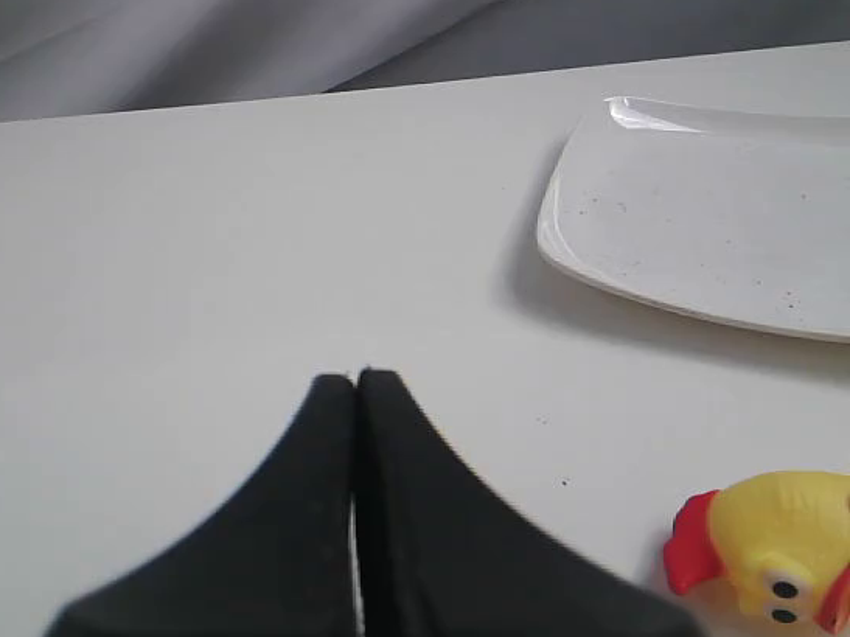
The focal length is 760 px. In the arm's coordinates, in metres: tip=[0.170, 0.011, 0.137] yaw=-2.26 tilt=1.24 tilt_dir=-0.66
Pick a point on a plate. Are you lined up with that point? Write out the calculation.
Plate: at (710, 219)
Spot straight below the gripper: below the image
Error right in the image ≈ 0.193 m
Error up in the image ≈ 0.282 m
Image right, in the arm's axes = (cos(yaw), sin(yaw)) = (cos(-2.26), sin(-2.26)) = (-0.636, -0.772)
Image up, in the arm's axes = (-sin(yaw), cos(yaw)) = (0.772, -0.636)
Move = error right × image right + error up × image up = 0.193 × (-0.636, -0.772) + 0.282 × (0.772, -0.636) = (0.095, -0.328) m
New position = tip + move = (0.170, 0.011) + (0.095, -0.328) = (0.265, -0.317) m
Length of the move = √(0.095² + (-0.328)²) = 0.341 m
Lined up (within 0.02 m)? 0.341 ≥ 0.02, so no
